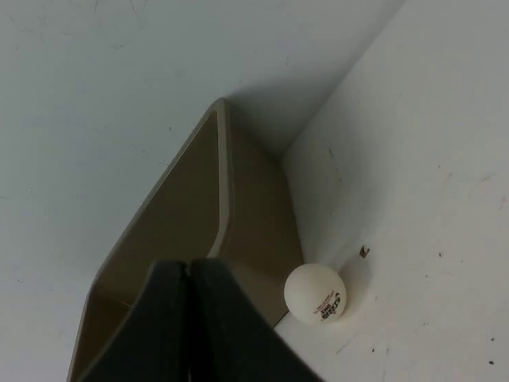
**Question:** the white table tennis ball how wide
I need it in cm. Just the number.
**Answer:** 4.0

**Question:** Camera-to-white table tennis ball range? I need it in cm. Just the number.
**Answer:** 41.2

